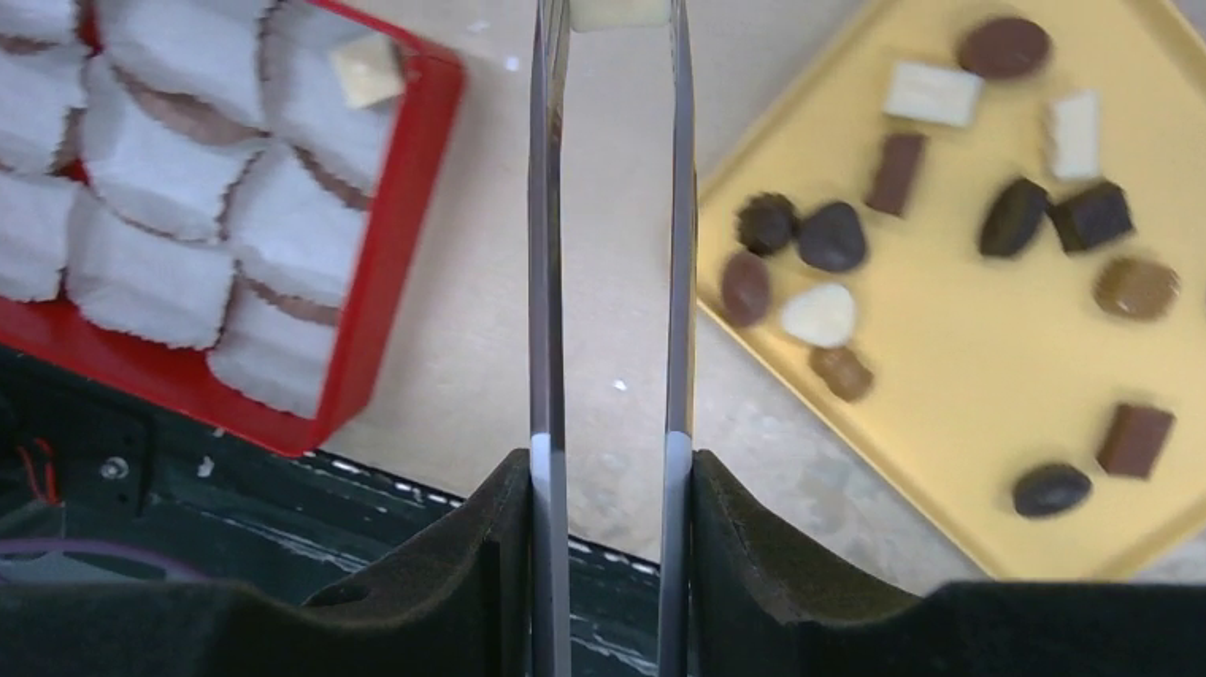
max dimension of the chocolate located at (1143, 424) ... 36 mm
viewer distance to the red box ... 347 mm
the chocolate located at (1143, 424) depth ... 330 mm
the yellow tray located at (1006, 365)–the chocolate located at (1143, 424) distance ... 68 mm
